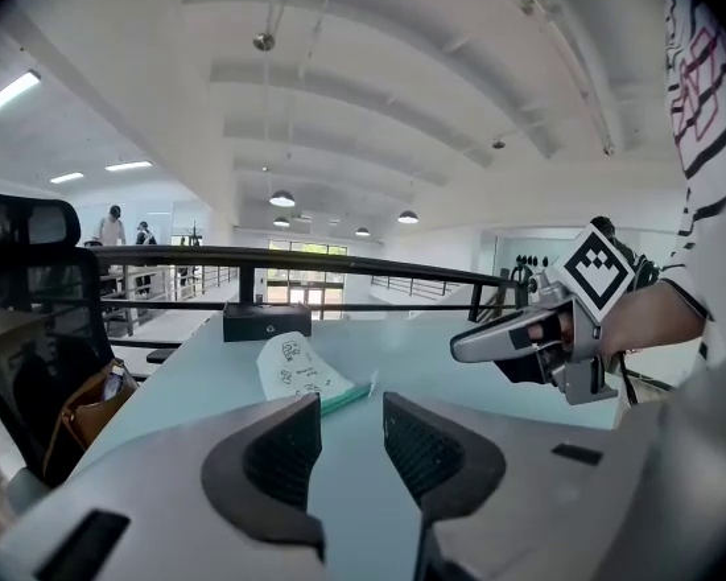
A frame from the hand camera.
How distant is the point at (395,180) from the pouch located at (297,366) in m? Round it. Tell me briefly. Answer: It comes to 5.7 metres.
The point at (334,462) is how far from the point at (485,198) in m? Round it. Tell me briefly. Answer: approx 6.0 metres
Which is further into the scene, the point at (387,174) or the pouch located at (297,366)? Tell me briefly. Answer: the point at (387,174)
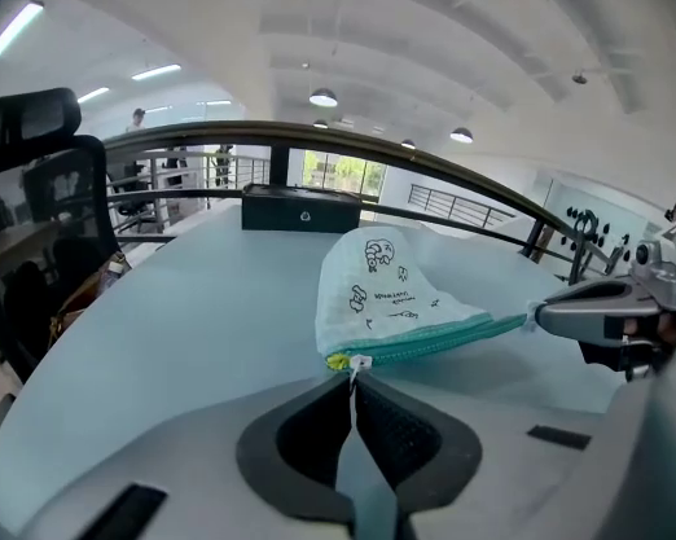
How distant is the zipper located at (444,336) from the point at (240,299) in m? Round it. Tell me briefly. Answer: It comes to 0.2 metres.
The point at (180,376) is how far from the point at (235,301) in m? Round it. Tell me briefly. Answer: approx 0.1 metres
Which is further into the scene, the point at (224,126) or the zipper located at (444,336)? Tell me briefly. Answer: the point at (224,126)
